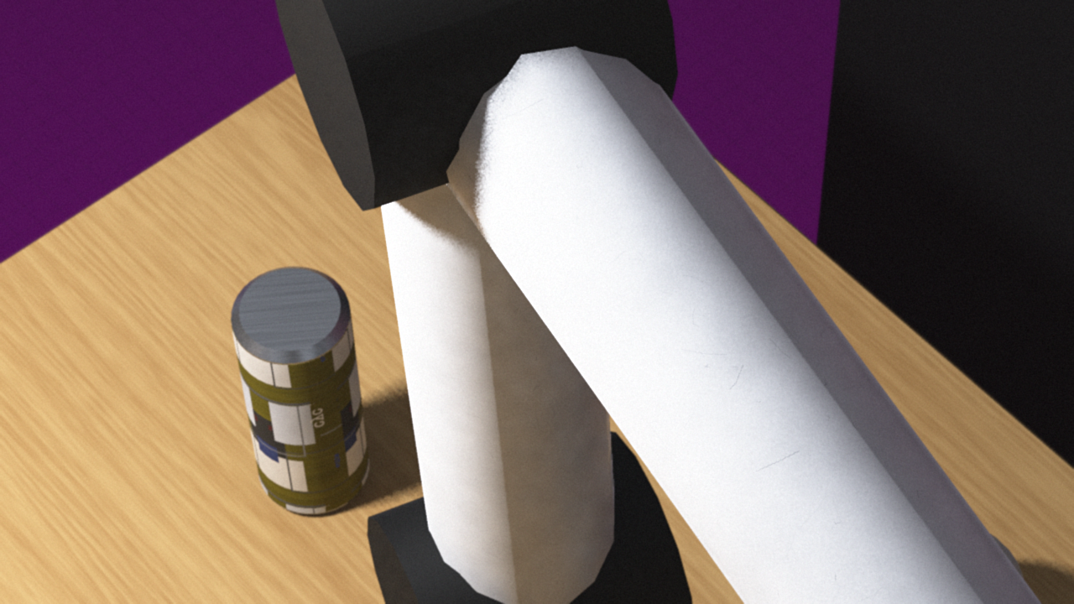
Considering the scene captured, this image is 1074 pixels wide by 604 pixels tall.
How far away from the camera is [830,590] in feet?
2.78

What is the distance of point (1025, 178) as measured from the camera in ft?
6.14

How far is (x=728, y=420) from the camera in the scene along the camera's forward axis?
2.816 feet

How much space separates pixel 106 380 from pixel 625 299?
60.6 cm

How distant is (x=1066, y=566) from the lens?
1.35 m

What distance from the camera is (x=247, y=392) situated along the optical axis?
130.9 cm

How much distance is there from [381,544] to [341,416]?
7.29 inches

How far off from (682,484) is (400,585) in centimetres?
27.9

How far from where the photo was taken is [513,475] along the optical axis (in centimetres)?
104.4

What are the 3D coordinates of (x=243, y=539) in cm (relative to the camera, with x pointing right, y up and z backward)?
(-13.8, -11.2, -137.0)

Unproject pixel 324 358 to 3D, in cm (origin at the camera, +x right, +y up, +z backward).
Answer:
(-9.4, -2.5, -127.6)

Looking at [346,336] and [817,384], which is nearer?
[817,384]

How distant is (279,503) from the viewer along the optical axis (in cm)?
137.3

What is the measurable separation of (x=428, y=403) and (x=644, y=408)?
0.574 ft

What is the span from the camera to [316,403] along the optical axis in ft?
4.26

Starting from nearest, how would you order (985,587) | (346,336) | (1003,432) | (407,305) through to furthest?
(985,587), (407,305), (346,336), (1003,432)

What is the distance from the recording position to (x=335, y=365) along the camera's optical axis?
1286mm

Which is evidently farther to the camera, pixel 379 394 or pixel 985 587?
pixel 379 394

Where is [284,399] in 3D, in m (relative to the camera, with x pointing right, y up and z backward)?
(-0.112, -0.044, -1.294)

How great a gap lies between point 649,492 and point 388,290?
35.8 cm

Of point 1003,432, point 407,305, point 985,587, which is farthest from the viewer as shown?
point 1003,432

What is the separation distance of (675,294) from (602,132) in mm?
55
